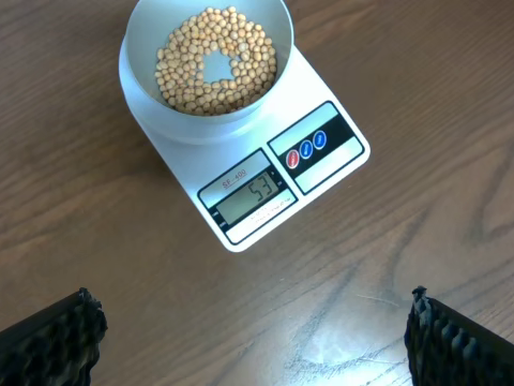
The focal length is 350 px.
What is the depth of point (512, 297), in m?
0.295
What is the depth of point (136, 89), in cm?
25.0
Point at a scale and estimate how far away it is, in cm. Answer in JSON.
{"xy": [185, 161], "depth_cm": 29.2}
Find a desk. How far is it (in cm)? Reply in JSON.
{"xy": [469, 87], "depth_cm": 32.5}
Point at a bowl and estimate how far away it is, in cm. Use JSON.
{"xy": [217, 67], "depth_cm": 28.5}
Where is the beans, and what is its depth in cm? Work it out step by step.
Pixel: (185, 74)
Opposite edges: (159, 90), (266, 36)
Size in the image = sqrt((266 - 159)**2 + (90 - 36)**2) = 120 px
Real size ~ 9.6 cm
Distance from the camera = focal length * real size / size in the image = 350 * 9.6 / 120 = 28.0 cm
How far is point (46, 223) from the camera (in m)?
0.310
